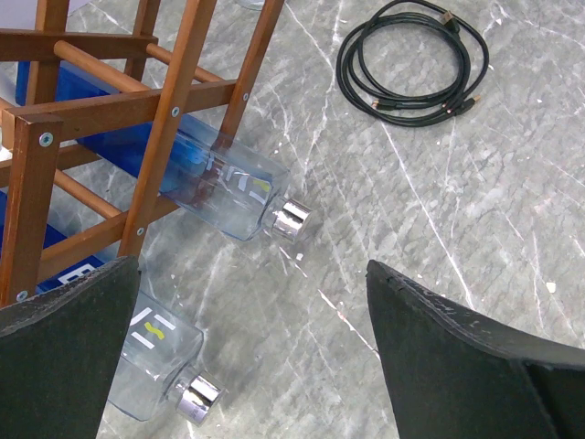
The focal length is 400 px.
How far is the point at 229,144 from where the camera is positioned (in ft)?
1.13

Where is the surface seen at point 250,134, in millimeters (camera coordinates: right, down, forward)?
(-48, -96, 447)

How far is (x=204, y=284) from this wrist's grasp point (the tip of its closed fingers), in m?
0.25

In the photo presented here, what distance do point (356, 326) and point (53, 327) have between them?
12.61 inches

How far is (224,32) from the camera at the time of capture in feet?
1.64

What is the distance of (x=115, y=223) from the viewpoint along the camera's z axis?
297mm

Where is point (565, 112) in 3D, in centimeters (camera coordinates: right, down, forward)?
(30.9, -12.2, 46.5)

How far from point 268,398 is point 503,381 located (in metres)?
0.32

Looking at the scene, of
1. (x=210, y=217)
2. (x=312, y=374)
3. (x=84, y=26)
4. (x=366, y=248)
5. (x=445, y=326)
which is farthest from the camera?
(x=84, y=26)

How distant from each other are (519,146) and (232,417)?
409 mm

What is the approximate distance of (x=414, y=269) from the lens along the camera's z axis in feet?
1.30

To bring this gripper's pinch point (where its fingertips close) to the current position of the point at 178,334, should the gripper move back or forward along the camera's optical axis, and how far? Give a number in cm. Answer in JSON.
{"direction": "forward", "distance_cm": 14.1}

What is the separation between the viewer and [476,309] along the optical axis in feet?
1.26

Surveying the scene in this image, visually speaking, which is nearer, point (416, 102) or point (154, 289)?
point (154, 289)

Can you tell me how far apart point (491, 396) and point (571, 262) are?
0.41 metres

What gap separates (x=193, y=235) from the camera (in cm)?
40.3

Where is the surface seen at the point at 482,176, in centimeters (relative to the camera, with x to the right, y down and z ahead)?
(20.2, -4.5, 43.4)

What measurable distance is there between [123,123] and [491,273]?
35.7 cm

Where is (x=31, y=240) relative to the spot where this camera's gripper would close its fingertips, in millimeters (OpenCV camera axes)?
(-132, -6, 64)

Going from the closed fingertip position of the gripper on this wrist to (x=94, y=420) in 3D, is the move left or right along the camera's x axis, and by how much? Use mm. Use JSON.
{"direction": "left", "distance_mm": 42}

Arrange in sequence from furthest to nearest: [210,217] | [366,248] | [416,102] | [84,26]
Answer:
[84,26] → [416,102] → [366,248] → [210,217]

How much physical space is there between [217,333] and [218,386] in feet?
0.15

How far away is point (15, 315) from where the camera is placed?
0.08 meters

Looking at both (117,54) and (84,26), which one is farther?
(84,26)

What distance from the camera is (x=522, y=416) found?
63 millimetres

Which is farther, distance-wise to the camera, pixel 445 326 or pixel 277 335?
pixel 277 335

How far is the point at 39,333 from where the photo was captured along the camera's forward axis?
8.2 cm
